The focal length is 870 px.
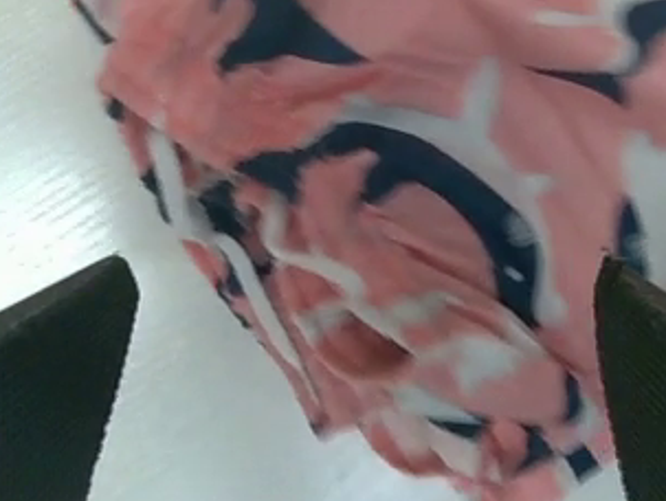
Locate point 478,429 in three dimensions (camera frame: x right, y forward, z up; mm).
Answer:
(54, 328, -67)

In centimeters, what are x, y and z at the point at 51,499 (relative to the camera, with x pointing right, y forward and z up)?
(-3.8, 12.2, -3.4)

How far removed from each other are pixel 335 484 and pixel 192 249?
0.365 ft

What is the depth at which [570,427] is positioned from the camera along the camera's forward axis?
343mm

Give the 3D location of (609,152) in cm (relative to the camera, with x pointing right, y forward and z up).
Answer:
(10.6, 32.4, 3.8)

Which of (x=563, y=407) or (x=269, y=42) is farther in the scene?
(x=563, y=407)

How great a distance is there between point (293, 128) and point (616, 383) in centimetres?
16.8

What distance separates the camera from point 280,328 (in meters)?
0.315

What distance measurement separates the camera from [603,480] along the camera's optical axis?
1.225 feet

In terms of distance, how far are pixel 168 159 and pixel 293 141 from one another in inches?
1.60

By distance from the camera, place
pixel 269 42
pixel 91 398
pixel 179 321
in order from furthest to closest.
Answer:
1. pixel 179 321
2. pixel 269 42
3. pixel 91 398

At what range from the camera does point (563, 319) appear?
0.326 meters

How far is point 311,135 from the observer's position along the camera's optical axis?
282 mm

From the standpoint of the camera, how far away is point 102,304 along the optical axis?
0.138m

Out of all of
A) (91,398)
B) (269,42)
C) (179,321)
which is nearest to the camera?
(91,398)

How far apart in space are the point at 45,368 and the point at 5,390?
0.011 m

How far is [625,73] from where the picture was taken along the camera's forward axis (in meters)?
0.305

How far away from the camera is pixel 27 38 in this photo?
0.977 ft

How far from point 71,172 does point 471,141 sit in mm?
143

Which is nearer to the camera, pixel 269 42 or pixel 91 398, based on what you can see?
pixel 91 398

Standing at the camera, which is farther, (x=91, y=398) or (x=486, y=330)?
(x=486, y=330)

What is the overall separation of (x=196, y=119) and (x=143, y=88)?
18mm

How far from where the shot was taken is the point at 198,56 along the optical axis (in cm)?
26.3
